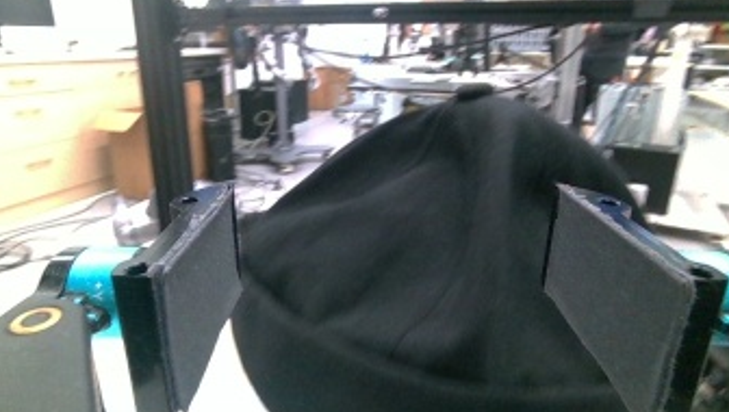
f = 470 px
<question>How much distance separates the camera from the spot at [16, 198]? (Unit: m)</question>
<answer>roughly 2.43 metres</answer>
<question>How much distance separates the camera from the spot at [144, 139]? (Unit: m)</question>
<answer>roughly 2.61 metres</answer>
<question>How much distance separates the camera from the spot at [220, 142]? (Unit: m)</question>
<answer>roughly 3.19 metres</answer>
